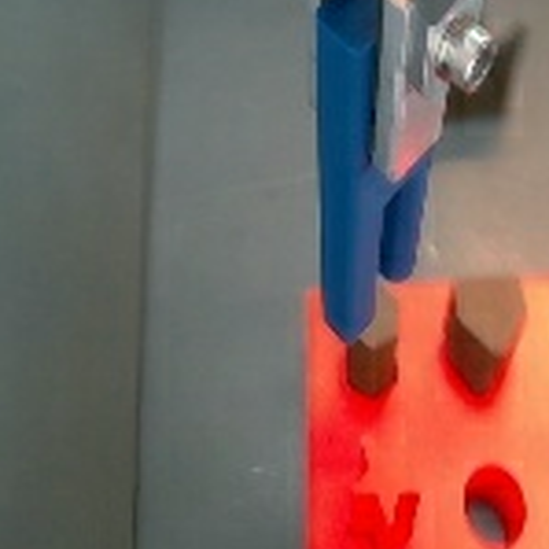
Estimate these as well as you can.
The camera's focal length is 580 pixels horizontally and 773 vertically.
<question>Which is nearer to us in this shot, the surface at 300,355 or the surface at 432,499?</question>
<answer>the surface at 432,499</answer>
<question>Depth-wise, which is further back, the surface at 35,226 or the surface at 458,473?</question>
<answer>the surface at 35,226</answer>
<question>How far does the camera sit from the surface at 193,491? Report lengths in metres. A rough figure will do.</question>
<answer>around 0.40 m</answer>
